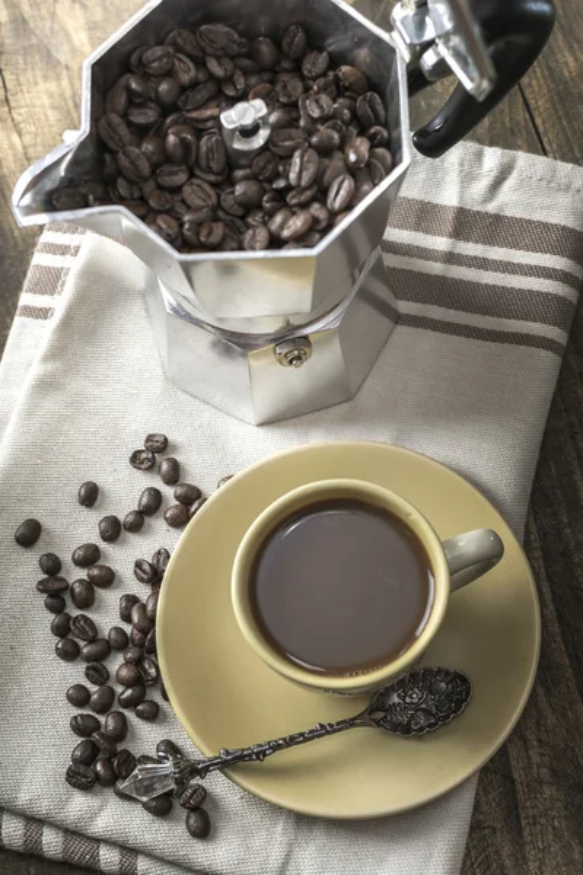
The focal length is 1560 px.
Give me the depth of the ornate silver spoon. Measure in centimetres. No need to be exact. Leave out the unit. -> 53
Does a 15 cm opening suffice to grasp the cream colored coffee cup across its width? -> yes
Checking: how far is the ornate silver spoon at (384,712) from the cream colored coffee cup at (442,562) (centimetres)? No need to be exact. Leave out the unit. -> 7
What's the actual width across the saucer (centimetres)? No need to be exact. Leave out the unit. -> 13
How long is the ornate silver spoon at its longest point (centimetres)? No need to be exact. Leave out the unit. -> 12
